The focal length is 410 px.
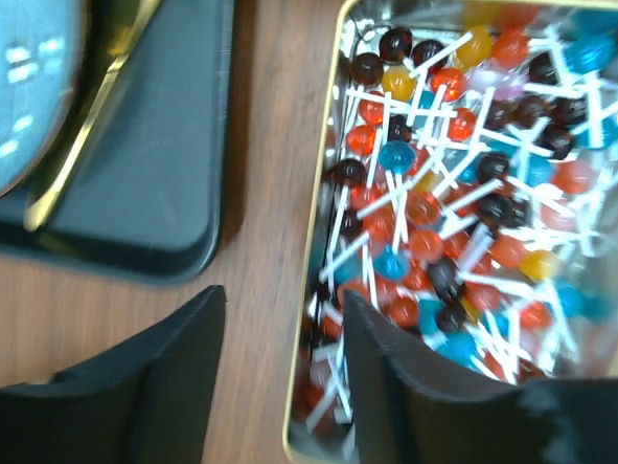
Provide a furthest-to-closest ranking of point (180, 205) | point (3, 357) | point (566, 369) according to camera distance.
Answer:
point (3, 357)
point (180, 205)
point (566, 369)

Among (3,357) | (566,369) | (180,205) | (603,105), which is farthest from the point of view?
(3,357)

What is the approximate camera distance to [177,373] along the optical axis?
89 millimetres

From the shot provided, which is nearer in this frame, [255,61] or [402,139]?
[402,139]

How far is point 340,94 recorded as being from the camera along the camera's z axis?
0.537ft

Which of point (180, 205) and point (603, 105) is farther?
point (180, 205)

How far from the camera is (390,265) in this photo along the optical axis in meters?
0.183

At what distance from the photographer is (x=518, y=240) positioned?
17.2 centimetres

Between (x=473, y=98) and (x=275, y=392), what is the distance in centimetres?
18.0

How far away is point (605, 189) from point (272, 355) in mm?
174

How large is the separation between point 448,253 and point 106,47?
0.636ft

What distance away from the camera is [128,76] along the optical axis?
208 mm

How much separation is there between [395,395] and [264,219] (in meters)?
0.150

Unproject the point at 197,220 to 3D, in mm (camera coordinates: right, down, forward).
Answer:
(-59, -6, 215)

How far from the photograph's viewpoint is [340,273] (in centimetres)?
19.1

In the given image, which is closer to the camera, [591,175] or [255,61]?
[591,175]

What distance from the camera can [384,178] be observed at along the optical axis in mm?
178

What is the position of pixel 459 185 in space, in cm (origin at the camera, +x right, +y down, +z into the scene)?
(6.3, -1.9, 17.2)

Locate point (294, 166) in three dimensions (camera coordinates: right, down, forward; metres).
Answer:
(-0.007, -0.032, 0.200)

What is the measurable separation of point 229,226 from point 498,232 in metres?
0.129

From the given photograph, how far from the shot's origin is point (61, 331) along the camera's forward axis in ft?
0.838

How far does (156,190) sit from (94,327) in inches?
3.94

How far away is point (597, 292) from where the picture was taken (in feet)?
0.553
